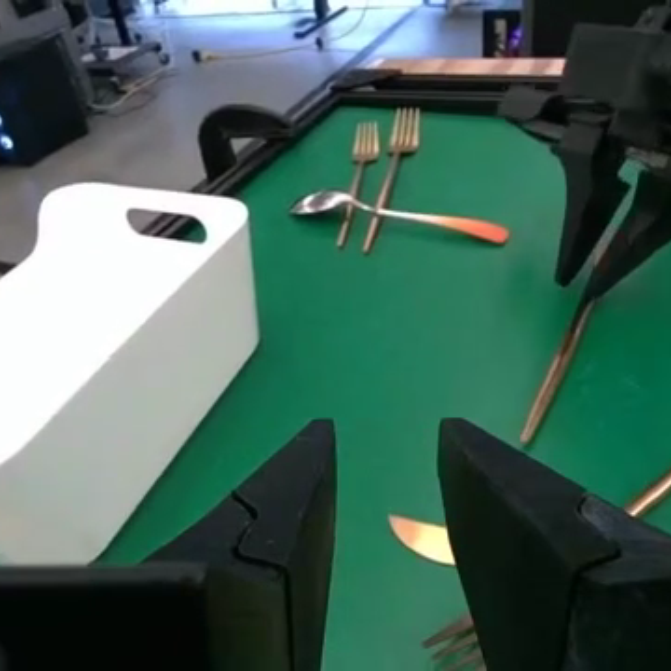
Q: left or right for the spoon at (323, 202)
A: left
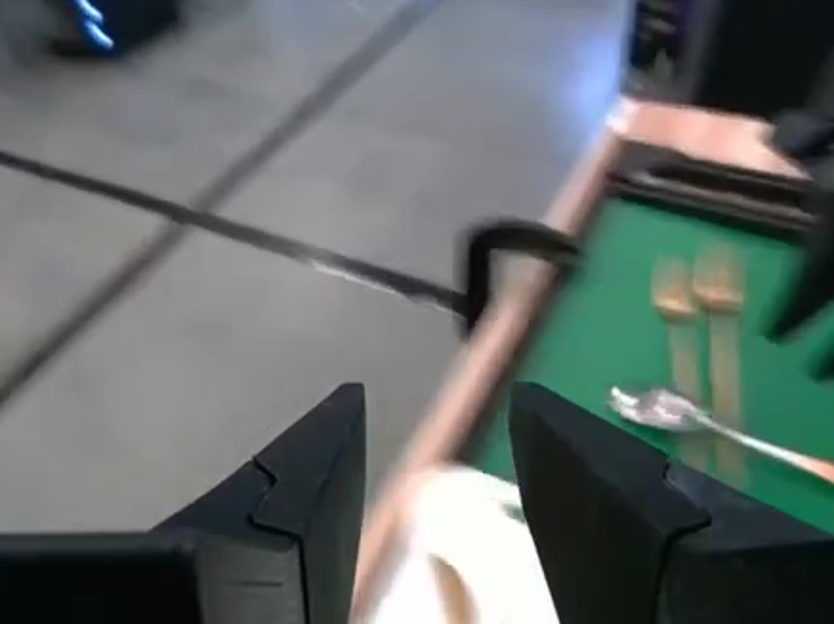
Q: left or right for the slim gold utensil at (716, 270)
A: right
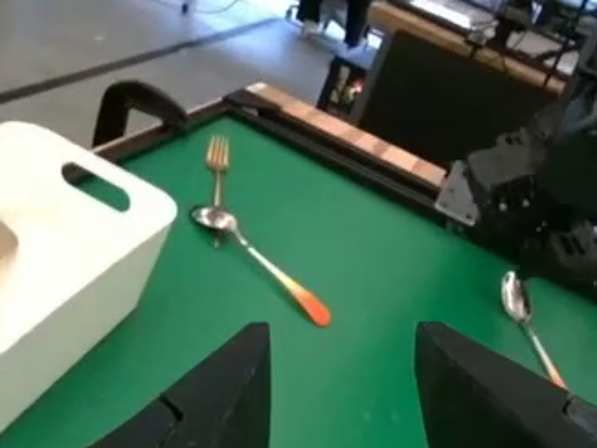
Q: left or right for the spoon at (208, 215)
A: left
